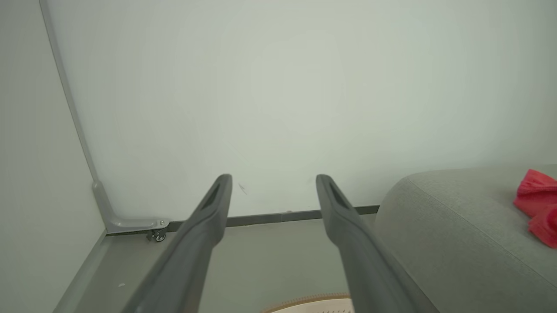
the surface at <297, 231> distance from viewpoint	89.7cm
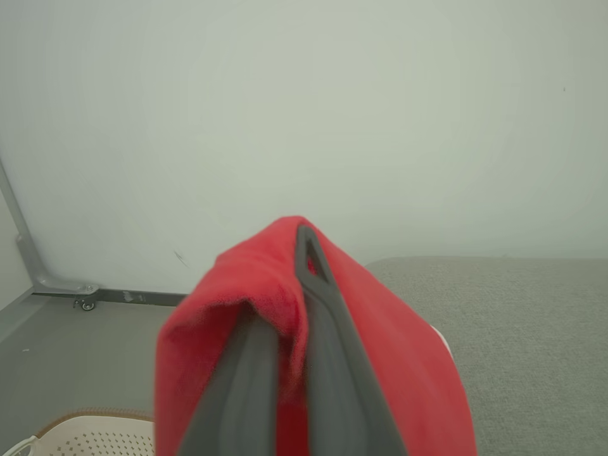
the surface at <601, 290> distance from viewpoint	41.2cm
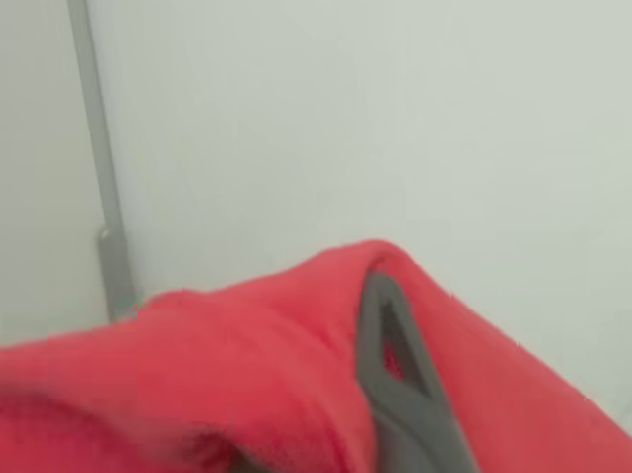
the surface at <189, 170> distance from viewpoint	96.9cm
